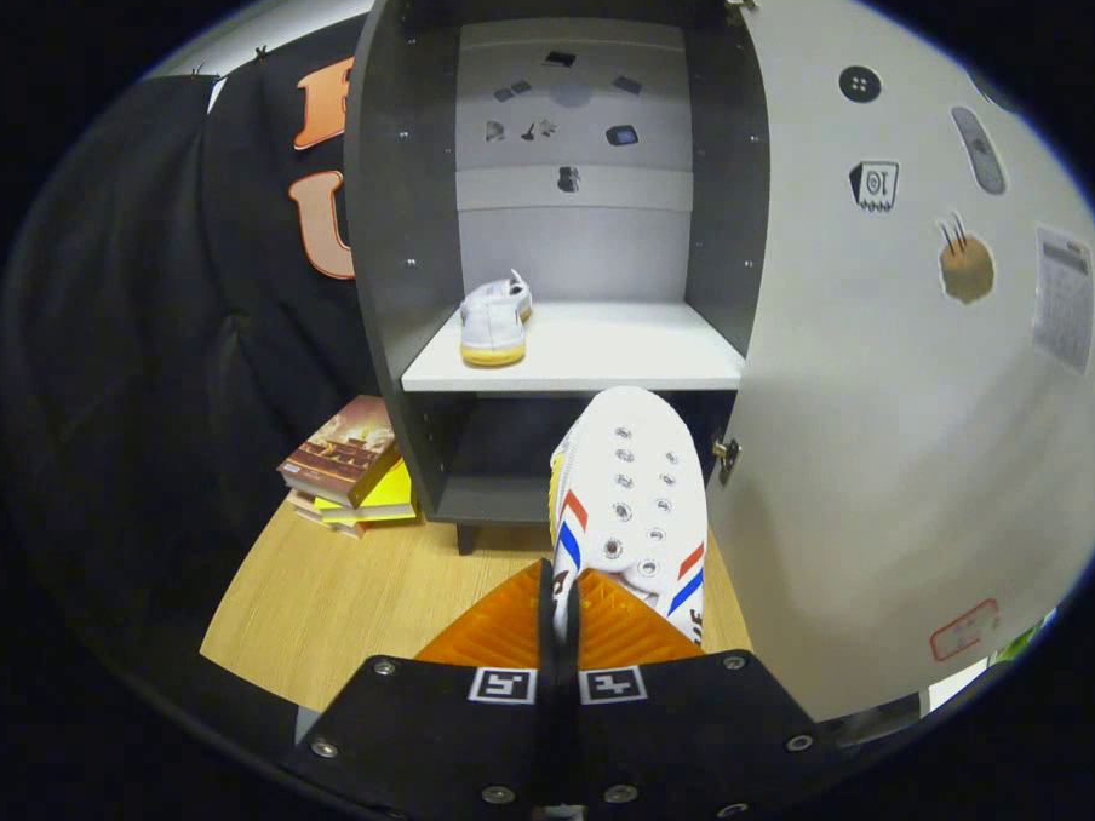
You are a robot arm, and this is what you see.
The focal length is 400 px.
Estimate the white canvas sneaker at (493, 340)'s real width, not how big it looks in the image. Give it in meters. Close to 0.054 meters.
